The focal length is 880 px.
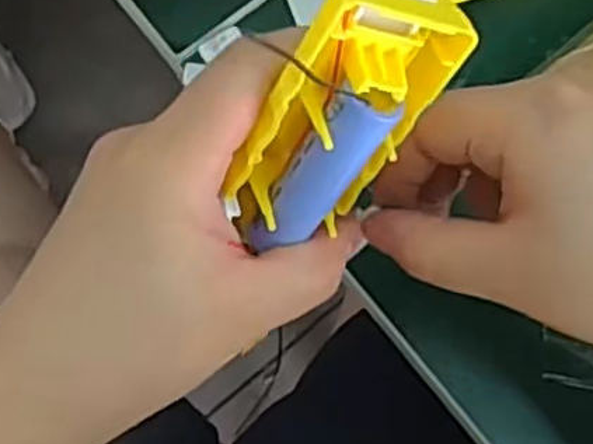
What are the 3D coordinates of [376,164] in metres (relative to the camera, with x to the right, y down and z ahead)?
(0.024, -0.017, 0.265)

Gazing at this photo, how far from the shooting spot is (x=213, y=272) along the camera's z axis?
25.0 cm

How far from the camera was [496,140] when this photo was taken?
251 millimetres

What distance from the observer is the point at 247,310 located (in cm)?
25.9

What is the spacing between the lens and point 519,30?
408 millimetres

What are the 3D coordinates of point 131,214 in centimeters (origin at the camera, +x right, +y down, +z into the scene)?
(-4.5, -0.2, 24.0)

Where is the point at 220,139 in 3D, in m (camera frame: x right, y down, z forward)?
(-0.020, -0.023, 0.241)

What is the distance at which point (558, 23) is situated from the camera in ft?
1.358

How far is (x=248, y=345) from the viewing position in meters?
0.261

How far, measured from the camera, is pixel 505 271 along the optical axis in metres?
0.254

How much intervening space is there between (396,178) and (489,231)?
0.043 meters

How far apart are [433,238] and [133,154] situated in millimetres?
92

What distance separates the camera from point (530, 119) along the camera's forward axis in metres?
0.245

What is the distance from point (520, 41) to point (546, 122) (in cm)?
17.9

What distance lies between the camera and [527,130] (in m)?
0.245
